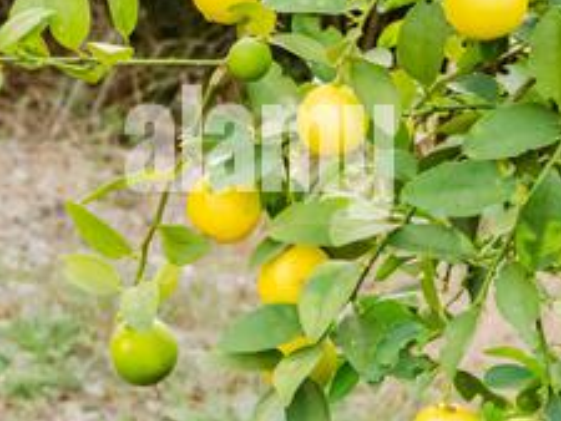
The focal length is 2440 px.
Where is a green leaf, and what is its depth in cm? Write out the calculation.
Position in the image: (330, 222)
Endpoints: (273, 225), (387, 217)
Apparent size = sqrt((387 - 273)**2 + (225 - 217)**2) = 114 px
Physical size ~ 6.4 cm
Depth = focal length * physical size / apparent size = 2440 * 6.4 / 114 = 137.0 cm
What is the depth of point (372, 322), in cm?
141.5
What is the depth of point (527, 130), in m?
1.359
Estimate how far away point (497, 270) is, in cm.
135.8
